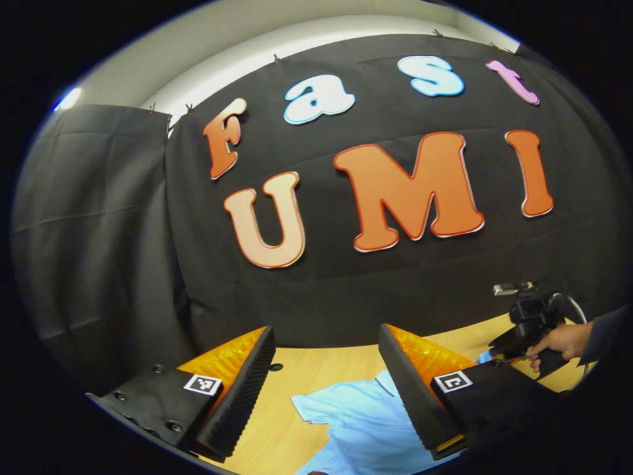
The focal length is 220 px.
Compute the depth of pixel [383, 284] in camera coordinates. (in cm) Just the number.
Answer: 58.1
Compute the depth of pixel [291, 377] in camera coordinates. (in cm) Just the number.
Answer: 51.4
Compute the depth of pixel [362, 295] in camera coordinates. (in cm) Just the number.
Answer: 60.5
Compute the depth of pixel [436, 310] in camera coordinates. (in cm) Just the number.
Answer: 52.8
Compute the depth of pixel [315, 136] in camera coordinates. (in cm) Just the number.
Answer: 59.5
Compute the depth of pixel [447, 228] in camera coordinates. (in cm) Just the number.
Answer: 49.6
